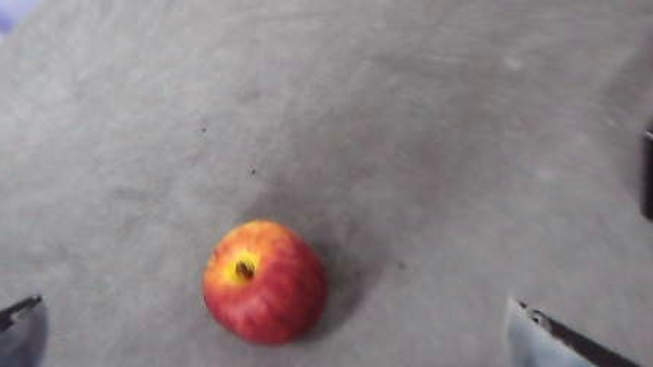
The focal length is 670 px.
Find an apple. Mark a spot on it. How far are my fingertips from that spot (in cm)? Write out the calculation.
Where the fingertips would meet: pixel (291, 316), depth ≈ 13.4 cm
Apple: pixel (265, 277), depth ≈ 37.8 cm
Forward = object depth − fingertip depth = 37.8 − 13.4 = 24.4 cm
Right of the fingertips ≈ -1.5 cm
Down from the fingertips ≈ 2.5 cm
Distance = √(forward² + right² + down²) = √(24.4² + (-1.5)² + 2.5²) = 24.6 cm
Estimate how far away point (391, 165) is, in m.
0.460
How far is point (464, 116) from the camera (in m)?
0.457
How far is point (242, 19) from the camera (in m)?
0.601
